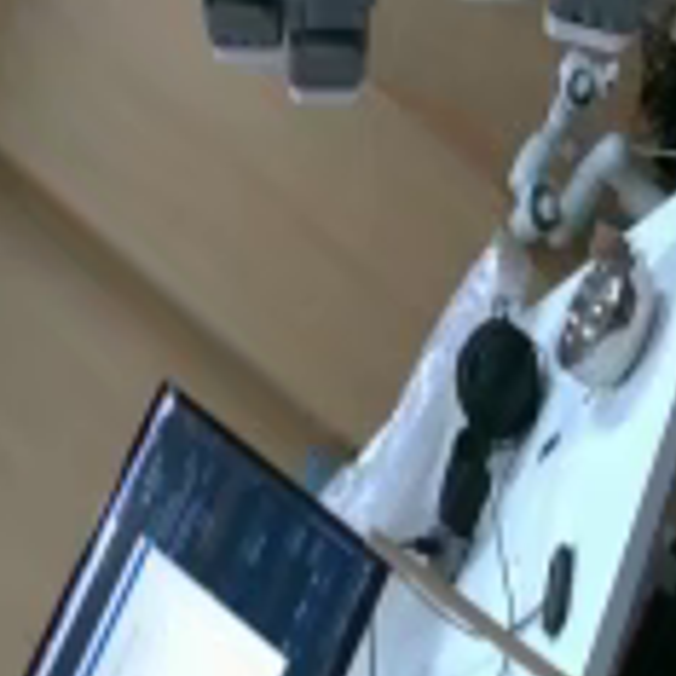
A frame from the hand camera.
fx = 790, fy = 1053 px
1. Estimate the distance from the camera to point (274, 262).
2.62 m.
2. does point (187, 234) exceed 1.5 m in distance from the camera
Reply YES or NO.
YES.
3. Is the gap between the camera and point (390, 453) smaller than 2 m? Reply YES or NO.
YES.
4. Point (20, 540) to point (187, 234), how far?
0.92 m.
